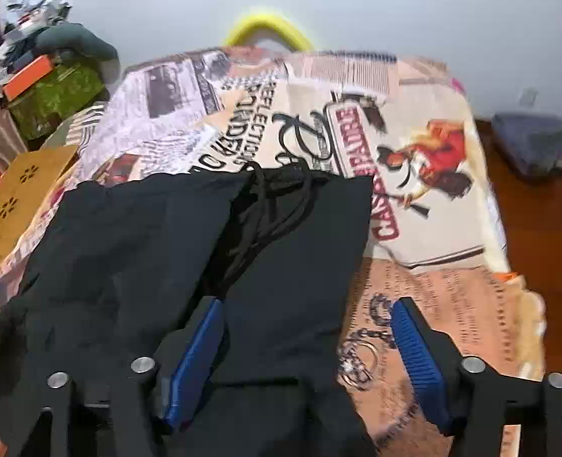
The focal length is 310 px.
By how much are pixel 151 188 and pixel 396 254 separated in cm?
31.3

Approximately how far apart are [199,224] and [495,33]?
137.3cm

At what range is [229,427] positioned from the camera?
21.9 cm

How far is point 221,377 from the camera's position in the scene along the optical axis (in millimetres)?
254

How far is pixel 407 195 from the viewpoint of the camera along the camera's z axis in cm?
41.2

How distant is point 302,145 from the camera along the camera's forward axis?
1.601 ft

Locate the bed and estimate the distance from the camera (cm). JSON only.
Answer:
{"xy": [440, 175], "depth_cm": 42.6}

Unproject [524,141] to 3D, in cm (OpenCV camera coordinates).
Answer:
(95.5, -34.7, 91.2)

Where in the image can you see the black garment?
(154,245)

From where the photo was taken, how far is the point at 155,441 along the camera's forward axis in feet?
0.173

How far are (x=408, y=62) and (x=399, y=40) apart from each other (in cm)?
71.8

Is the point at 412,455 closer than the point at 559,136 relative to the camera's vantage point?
Yes

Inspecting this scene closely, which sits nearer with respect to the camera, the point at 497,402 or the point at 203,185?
the point at 497,402

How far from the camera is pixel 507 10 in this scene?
0.761 metres

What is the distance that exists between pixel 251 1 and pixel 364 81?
922 mm

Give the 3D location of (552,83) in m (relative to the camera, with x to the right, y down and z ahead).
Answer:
(1.250, -0.681, 0.907)

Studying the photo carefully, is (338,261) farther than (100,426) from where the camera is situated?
Yes

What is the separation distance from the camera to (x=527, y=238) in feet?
2.913

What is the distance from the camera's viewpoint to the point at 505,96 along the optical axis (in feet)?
3.515
